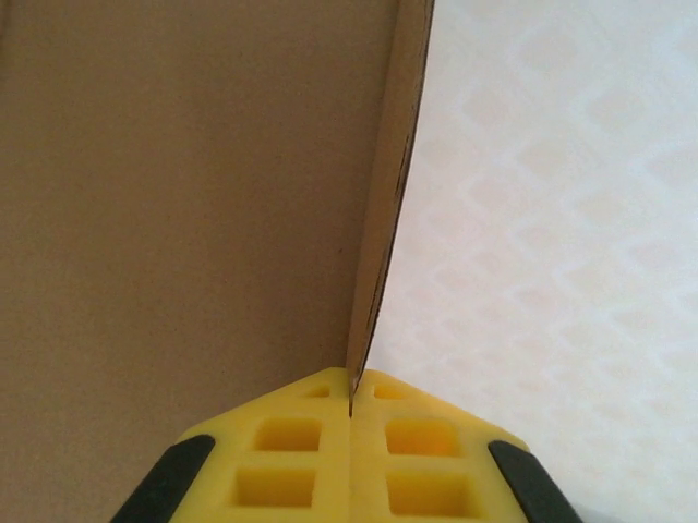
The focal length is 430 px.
1. How much distance separates the camera from the spot at pixel (515, 288), in inches?
13.8 in.
2. Camera distance of the spot at pixel (527, 116), in inches?
10.1 in.
3. What is the Euclidean distance between the spot at pixel (665, 462) and the spot at pixel (515, 288), in inches?
9.3 in.
4. Tell me which of the spot at pixel (450, 493) and the spot at pixel (158, 399) sits nearer to the lens.
The spot at pixel (450, 493).
5. Am I right that the spot at pixel (471, 320) is closer to the camera than the spot at pixel (131, 442), or not? Answer yes or no.
No.
6. Please report the distance between the lens and the spot at pixel (665, 462). [inches]
15.6 in.
